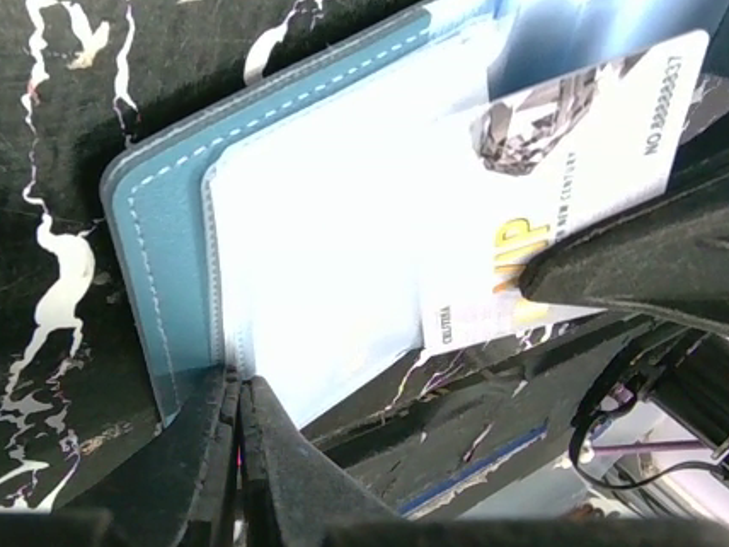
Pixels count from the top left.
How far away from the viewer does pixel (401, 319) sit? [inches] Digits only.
6.9
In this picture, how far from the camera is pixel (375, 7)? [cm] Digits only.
11.5
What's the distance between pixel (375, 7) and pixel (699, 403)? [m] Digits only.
0.457
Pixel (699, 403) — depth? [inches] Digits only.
19.8
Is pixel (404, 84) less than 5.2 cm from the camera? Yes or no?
no
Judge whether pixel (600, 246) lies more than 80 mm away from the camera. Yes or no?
yes
